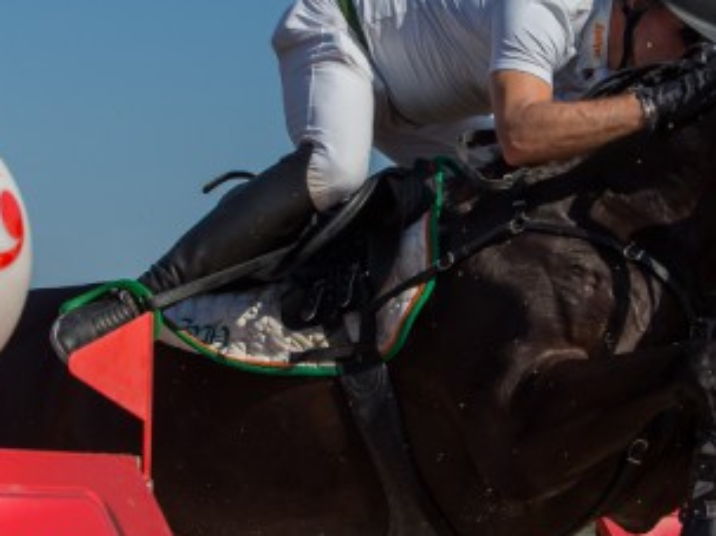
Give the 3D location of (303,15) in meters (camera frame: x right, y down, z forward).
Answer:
(-0.14, -0.67, 10.42)

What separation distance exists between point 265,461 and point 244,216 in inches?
24.8

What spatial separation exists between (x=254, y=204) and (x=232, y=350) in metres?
0.38

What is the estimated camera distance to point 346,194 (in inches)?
391

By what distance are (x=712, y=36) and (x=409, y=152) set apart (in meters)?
1.13

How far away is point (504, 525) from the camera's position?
9.61 meters

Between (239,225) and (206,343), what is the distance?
0.31 metres

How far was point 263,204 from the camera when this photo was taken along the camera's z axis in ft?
32.1

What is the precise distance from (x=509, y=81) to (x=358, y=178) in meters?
0.75

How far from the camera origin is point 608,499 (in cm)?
957

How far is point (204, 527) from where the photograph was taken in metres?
10.3

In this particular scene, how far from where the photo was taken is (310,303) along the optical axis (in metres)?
9.79

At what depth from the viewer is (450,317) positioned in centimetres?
958

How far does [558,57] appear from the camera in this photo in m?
9.62

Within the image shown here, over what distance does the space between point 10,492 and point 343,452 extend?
419 cm

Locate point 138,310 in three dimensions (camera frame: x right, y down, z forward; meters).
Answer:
(-0.54, 0.11, 9.74)

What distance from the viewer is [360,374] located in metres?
9.66

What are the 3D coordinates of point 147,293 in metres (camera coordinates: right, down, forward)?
(-0.52, 0.06, 9.64)
